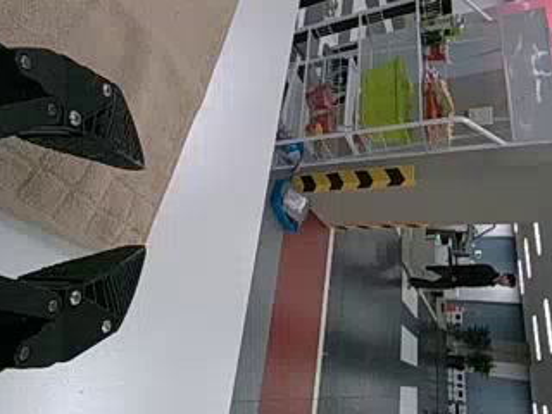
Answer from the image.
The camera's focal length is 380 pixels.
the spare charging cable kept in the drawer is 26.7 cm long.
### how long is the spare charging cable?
the spare charging cable is 26.7 cm long.

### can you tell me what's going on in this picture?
a black gripper is over a white table with a tan cloth on it, and a person and a cart of assorted items are in the room behind, all seen sideways.

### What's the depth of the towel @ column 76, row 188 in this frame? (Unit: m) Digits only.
0.295

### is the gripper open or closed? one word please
open

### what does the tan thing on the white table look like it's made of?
soft, textured fabric

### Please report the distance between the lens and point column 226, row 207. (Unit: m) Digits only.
0.482

